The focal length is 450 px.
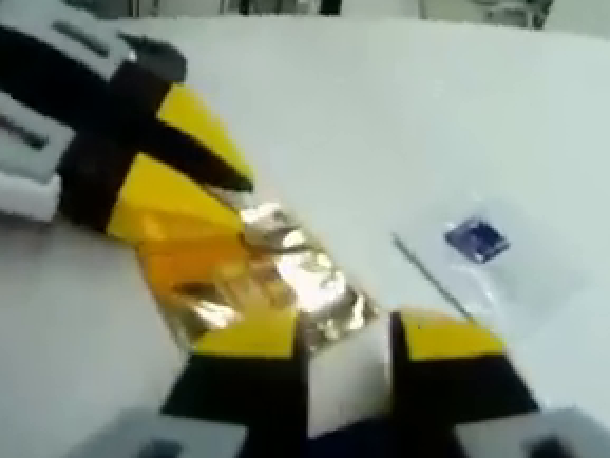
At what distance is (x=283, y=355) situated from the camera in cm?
9.6

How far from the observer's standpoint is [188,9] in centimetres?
150.9

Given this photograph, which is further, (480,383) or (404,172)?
(404,172)

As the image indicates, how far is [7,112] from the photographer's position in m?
0.115

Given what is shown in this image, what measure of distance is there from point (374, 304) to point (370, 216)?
0.144ft

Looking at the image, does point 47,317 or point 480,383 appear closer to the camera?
point 480,383

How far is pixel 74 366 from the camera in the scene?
0.120 m

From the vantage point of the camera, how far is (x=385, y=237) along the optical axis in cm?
17.3

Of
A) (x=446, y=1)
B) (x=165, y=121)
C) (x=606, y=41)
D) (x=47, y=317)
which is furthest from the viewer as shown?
(x=446, y=1)

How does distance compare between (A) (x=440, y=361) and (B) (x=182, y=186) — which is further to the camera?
(B) (x=182, y=186)

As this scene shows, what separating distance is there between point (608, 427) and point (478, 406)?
0.288 ft

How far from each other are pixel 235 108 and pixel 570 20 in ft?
9.032

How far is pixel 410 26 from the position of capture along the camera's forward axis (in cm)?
35.0

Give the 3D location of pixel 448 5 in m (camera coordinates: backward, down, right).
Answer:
(-2.846, -1.623, 1.058)

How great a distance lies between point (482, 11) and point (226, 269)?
341.2 cm

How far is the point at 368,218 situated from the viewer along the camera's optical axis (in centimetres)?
17.9

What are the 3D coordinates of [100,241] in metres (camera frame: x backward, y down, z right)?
(-0.156, 0.008, -0.077)

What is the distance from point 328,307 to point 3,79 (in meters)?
0.142

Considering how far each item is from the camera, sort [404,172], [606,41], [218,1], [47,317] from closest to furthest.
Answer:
[47,317], [404,172], [606,41], [218,1]

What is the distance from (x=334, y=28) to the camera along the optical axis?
0.324m

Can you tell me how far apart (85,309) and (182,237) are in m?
0.043

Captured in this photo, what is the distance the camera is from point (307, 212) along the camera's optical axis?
179 millimetres

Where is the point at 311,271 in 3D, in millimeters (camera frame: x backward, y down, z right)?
(-158, 15, 2)
